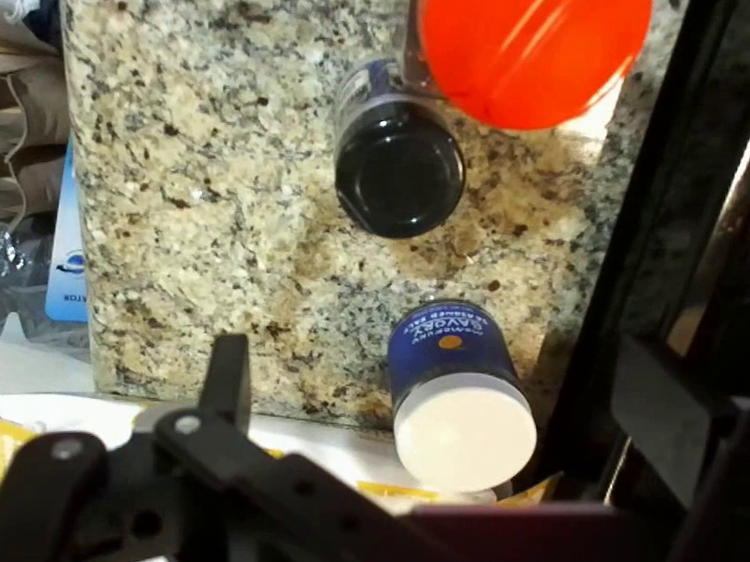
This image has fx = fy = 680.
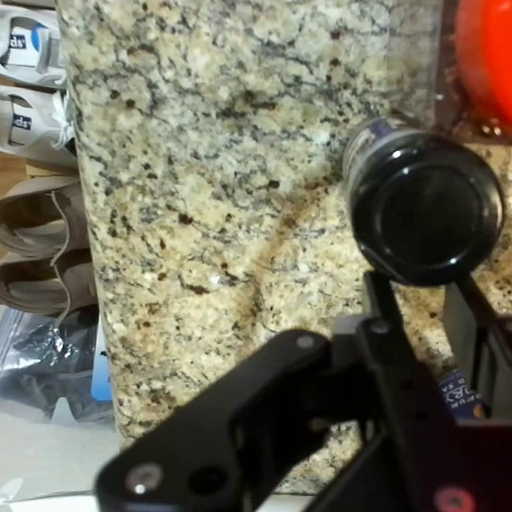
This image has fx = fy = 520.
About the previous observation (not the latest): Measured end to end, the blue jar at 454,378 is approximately 0.10 metres.
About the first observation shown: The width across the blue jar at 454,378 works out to 0.06 metres.
